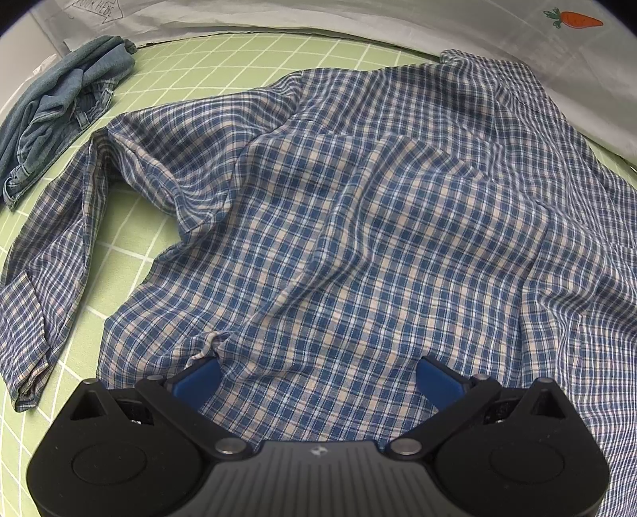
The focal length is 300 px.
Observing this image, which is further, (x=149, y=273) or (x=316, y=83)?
(x=316, y=83)

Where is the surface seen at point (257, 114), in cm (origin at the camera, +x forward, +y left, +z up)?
(16.8, 4.0, 11.5)

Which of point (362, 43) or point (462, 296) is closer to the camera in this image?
point (462, 296)

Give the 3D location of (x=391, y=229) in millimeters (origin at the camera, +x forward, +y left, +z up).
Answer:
(162, -41, 33)

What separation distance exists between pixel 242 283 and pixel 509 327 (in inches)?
6.38

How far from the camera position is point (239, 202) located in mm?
165

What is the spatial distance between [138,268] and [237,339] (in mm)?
96

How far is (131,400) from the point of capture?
77mm

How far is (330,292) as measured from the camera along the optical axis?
0.152 metres

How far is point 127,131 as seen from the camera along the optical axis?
16.3 cm

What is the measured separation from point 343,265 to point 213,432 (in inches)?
4.14

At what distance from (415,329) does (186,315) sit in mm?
126

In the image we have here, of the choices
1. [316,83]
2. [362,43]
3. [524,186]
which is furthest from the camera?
[362,43]

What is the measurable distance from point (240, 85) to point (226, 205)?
182 millimetres

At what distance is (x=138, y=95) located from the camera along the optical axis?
0.252 m

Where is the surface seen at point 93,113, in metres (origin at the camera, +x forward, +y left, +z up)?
(0.240, 0.279, 0.217)

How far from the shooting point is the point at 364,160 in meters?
0.162

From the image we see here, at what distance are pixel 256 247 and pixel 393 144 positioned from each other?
0.105 metres

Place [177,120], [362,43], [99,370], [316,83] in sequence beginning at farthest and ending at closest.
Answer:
[362,43] > [316,83] > [177,120] > [99,370]

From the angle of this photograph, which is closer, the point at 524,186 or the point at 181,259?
the point at 181,259

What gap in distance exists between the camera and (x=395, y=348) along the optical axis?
150mm

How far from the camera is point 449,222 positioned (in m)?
0.156

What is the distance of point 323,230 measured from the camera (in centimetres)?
15.2
